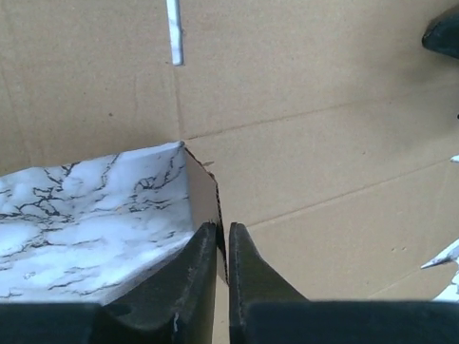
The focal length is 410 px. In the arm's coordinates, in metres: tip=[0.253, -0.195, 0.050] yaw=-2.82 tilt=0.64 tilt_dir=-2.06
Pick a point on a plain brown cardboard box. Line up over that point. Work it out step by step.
Plain brown cardboard box: at (9, 74)
Where the gripper would land: (189, 194)
Gap right in the image ~ -0.056 m
Gap up in the image ~ 0.056 m
Image right, in the arm's axes = (cos(yaw), sin(yaw)) = (cos(-2.82), sin(-2.82)) = (-0.949, -0.316)
Image up, in the arm's axes = (-sin(yaw), cos(yaw)) = (0.316, -0.949)
Move = gap right * image right + gap up * image up = -0.056 * (-0.949, -0.316) + 0.056 * (0.316, -0.949) = (0.071, -0.035) m
Goal = tip + move = (0.253, -0.195) + (0.071, -0.035) = (0.324, -0.230) m
Distance to move = sqrt(0.071**2 + (-0.035)**2) = 0.079 m
Already lined up (within 0.02 m)? 0.079 >= 0.02, so no
